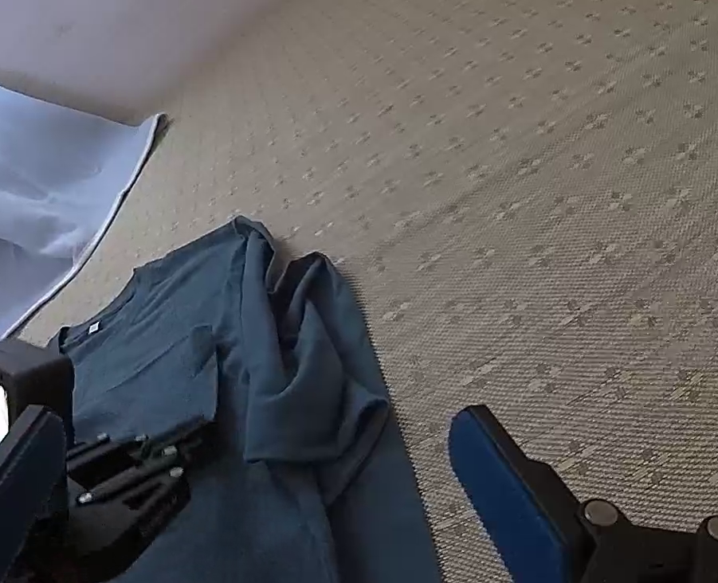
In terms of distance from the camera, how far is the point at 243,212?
0.500m

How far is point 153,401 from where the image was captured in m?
0.366

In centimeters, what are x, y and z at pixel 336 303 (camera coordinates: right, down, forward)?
(-1.5, 0.8, 33.7)

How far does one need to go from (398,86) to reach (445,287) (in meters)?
0.268

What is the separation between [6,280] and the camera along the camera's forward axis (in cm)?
80.5

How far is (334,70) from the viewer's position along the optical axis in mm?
585

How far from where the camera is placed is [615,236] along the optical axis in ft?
0.867

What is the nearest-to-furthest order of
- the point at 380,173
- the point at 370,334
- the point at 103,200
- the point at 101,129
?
the point at 370,334, the point at 380,173, the point at 103,200, the point at 101,129

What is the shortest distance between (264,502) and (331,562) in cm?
6.2

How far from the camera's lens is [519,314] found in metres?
0.273

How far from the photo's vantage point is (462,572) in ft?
0.672

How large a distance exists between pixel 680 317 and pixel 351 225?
25.7 centimetres

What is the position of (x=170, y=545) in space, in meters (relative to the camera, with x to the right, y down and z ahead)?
(-0.118, 0.173, 0.282)

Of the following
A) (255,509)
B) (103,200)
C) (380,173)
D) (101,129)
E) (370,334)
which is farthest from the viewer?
(101,129)

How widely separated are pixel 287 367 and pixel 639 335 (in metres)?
0.202

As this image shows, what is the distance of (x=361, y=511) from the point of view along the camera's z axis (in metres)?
0.242

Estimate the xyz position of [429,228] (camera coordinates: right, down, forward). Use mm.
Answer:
(50, -44, 347)

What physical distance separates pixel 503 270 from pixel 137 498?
0.790 ft

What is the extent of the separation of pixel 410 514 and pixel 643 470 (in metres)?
0.117

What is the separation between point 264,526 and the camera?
0.258 metres

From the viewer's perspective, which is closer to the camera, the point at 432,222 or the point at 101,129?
the point at 432,222

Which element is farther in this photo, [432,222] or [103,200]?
[103,200]

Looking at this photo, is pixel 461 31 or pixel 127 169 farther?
pixel 127 169
